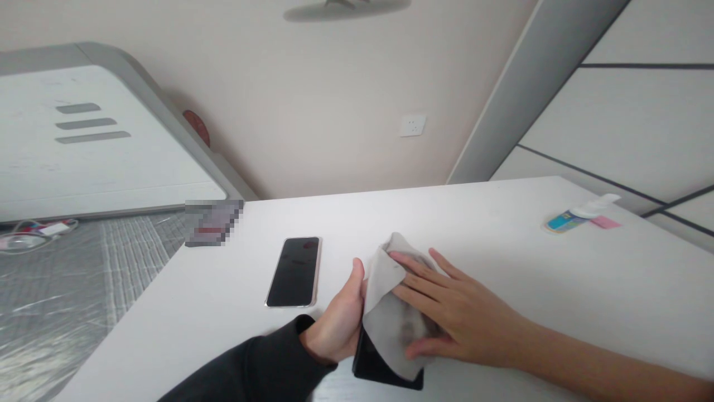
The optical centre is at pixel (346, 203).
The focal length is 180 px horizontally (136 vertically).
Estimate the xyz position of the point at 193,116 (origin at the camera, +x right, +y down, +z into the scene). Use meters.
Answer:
(-0.507, -0.385, 0.587)

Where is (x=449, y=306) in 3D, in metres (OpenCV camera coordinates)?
(0.108, 0.143, 0.184)

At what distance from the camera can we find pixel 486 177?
0.734 meters

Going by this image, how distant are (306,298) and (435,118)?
847 mm

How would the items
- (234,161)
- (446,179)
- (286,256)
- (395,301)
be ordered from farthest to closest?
1. (446,179)
2. (234,161)
3. (286,256)
4. (395,301)

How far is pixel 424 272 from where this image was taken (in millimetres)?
217

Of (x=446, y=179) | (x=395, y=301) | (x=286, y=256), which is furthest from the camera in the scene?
(x=446, y=179)

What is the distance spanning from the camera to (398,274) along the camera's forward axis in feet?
0.697

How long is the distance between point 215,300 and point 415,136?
2.864 feet

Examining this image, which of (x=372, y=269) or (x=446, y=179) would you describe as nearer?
(x=372, y=269)

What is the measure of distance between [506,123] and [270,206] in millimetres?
824

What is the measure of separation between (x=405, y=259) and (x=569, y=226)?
29.8cm

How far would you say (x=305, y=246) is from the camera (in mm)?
333

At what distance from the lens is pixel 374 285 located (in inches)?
8.04

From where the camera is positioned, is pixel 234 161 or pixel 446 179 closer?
pixel 234 161

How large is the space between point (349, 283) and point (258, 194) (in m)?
0.801

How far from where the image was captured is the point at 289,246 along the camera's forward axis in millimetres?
337

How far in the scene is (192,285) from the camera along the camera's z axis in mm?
293

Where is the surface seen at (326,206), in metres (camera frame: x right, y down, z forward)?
(-0.047, 0.009, 0.435)

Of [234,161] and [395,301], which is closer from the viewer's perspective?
[395,301]

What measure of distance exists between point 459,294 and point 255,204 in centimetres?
47.6

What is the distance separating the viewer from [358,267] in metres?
0.222

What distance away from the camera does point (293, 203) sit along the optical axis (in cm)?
45.1
